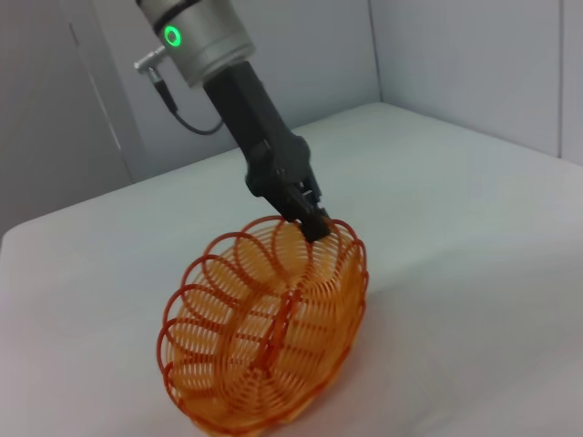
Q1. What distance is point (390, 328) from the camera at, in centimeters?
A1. 41.1 cm

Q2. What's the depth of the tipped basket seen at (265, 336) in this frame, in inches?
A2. 16.5 in

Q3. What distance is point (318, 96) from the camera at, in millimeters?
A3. 908 mm

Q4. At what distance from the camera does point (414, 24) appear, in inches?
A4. 30.2 in

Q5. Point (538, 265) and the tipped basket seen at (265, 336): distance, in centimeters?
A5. 22.1 cm

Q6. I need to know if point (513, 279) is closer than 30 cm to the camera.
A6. nope

